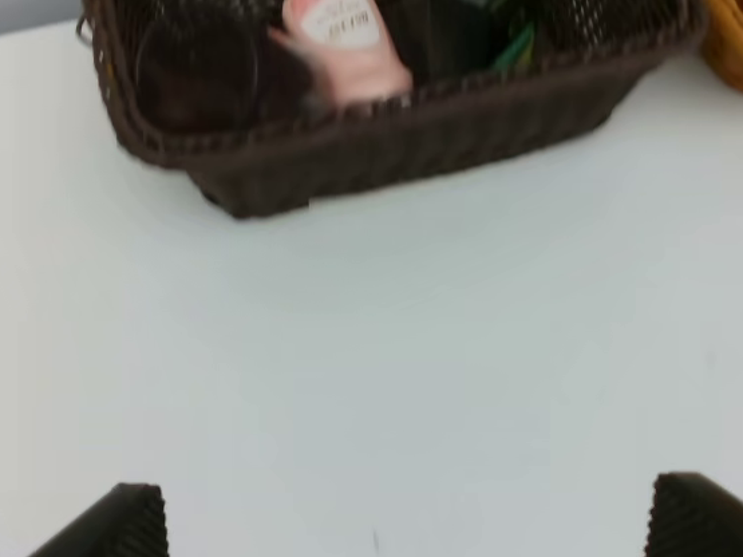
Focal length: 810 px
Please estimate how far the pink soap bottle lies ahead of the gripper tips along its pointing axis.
approximately 40.6cm
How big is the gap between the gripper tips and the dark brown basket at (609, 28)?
approximately 41.3cm
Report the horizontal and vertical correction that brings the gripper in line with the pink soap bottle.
left 3.2cm, up 4.3cm
